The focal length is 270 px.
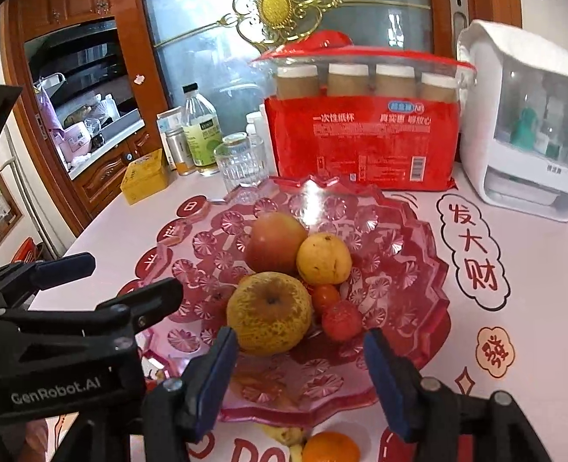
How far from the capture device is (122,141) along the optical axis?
129.4cm

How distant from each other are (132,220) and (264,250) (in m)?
0.36

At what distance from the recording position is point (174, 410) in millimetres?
60

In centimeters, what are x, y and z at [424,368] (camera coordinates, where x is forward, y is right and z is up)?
(18.3, 12.2, -11.7)

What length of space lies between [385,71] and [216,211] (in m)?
0.29

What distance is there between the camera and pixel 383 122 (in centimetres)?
31.8

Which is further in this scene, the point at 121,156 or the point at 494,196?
the point at 121,156

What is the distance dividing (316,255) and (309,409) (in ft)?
0.47

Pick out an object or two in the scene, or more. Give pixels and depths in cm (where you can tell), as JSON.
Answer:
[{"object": "tangerine", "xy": [330, 454], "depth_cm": 12.2}, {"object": "small red fruit", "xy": [340, 320], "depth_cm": 19.8}, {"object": "yellow fruit", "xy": [323, 258], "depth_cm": 23.8}, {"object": "pink glass fruit bowl", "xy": [420, 285]}, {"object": "yellow pear", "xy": [269, 311], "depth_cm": 18.6}, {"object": "red apple", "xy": [276, 242], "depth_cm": 25.3}]

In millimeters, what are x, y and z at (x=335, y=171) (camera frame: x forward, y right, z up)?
(379, 75, 89)

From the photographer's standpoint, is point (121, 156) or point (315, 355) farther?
point (121, 156)

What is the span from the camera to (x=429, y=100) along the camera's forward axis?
0.28 meters

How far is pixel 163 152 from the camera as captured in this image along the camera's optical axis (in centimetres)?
62.9

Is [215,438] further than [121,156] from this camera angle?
No

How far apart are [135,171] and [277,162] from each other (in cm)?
37.0

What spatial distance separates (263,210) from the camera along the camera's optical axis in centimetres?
32.3

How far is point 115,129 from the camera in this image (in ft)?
4.19

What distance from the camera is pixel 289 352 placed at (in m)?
0.21
